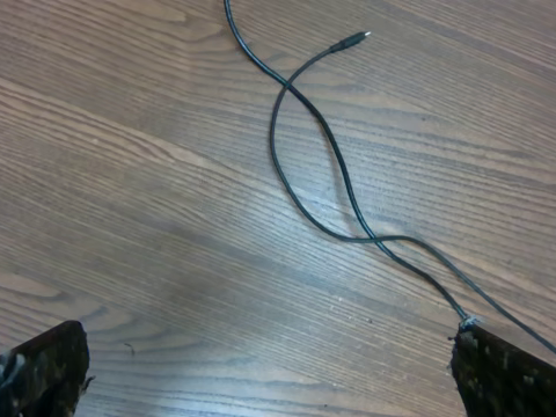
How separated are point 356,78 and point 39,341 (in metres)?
0.358

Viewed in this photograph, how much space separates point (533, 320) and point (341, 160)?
253 millimetres

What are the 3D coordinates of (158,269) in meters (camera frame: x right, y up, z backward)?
(-0.110, -0.056, -0.345)

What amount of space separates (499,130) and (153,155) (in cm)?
34.6

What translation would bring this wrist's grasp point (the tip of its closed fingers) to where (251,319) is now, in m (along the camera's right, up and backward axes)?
(-0.022, -0.069, -0.255)

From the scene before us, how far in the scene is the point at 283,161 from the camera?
36.1 cm

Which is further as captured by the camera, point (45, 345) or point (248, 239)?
point (248, 239)

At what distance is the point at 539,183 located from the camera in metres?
0.386

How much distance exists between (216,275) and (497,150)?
308mm

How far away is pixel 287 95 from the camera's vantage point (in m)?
0.365

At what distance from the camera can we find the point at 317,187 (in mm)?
363

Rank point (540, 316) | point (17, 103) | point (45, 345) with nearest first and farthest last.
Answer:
1. point (45, 345)
2. point (17, 103)
3. point (540, 316)

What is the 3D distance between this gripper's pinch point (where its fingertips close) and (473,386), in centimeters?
4.8

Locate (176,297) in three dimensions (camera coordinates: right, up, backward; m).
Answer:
(-0.093, -0.082, -0.345)

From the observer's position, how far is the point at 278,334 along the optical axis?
1.156ft

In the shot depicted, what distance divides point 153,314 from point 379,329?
21.3cm

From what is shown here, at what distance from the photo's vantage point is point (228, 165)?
0.356 m

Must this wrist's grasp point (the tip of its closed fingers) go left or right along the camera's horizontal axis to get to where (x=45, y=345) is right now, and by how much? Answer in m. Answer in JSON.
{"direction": "left", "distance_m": 0.047}

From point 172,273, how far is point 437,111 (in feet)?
0.998

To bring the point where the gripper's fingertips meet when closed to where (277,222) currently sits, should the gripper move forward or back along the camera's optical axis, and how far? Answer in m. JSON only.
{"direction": "forward", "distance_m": 0.262}

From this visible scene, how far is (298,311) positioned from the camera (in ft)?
1.165

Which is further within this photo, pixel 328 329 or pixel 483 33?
pixel 483 33

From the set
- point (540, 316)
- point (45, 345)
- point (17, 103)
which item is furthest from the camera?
point (540, 316)

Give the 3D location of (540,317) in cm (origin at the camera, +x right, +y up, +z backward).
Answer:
(26.5, -11.0, -37.9)

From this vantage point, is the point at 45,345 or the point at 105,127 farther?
the point at 105,127

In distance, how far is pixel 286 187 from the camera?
1.177 feet

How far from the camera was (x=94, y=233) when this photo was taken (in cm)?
34.1
